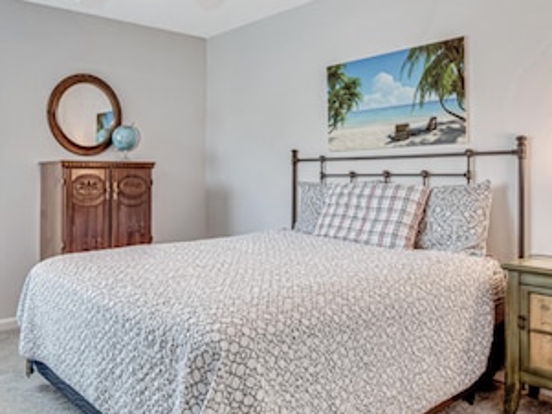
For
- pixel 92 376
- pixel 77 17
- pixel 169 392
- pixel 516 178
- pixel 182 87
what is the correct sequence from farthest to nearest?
pixel 182 87 → pixel 77 17 → pixel 516 178 → pixel 92 376 → pixel 169 392

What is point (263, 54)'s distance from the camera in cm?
458

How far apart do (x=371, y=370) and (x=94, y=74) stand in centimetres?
335

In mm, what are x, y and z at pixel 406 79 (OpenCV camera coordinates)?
(857, -899, 3695)

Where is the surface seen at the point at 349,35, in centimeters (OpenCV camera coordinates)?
(52, -133, 398)

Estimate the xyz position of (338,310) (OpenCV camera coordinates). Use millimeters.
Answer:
(214, 396, 2029)

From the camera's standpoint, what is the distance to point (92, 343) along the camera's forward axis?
2090 millimetres

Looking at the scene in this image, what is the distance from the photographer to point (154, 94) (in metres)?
4.63

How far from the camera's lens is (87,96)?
13.4ft

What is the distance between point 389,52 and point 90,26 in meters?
2.47

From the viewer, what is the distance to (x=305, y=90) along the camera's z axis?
428 centimetres

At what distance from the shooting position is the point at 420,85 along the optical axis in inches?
143

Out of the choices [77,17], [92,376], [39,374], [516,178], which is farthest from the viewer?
[77,17]

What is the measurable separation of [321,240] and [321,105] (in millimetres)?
1264

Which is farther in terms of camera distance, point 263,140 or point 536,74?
point 263,140

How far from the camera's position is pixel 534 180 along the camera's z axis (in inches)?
129

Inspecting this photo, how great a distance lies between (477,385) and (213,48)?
3703 mm

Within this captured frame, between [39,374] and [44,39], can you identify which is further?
[44,39]

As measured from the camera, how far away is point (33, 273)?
101 inches

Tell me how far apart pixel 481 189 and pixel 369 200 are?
65 cm

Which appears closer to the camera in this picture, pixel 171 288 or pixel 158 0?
pixel 171 288

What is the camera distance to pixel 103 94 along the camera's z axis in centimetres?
419

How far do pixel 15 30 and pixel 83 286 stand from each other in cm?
257
